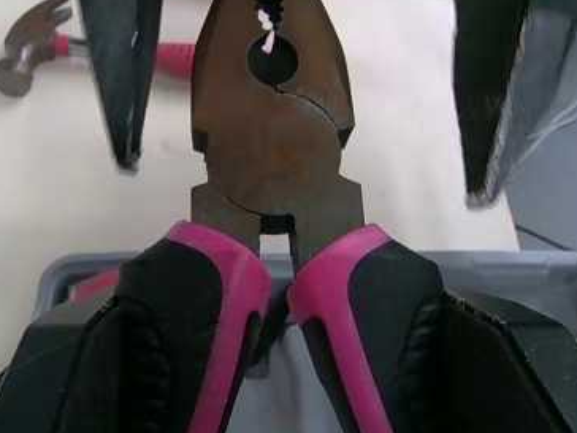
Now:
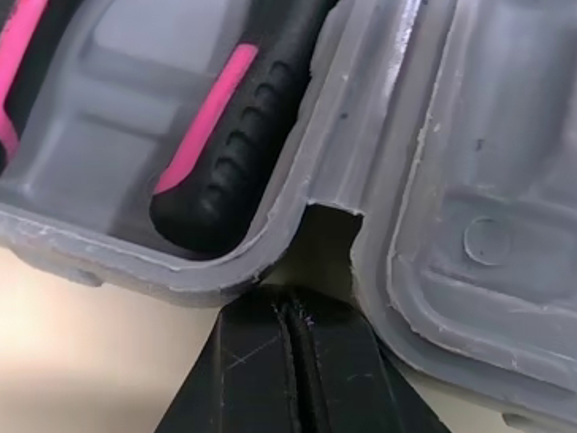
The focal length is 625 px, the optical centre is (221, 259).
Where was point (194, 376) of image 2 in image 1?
on the gripper
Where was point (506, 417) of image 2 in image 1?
out of view
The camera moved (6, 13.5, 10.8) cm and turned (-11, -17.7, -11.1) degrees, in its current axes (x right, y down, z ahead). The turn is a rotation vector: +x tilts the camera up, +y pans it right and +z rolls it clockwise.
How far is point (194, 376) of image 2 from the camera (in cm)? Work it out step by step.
Same point in image 1: it moves with the camera, so can't triangulate
Depth ≈ 7.2 cm
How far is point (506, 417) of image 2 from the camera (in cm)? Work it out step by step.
Same point in image 1: out of view, so can't triangulate
Depth ≈ 8.5 cm
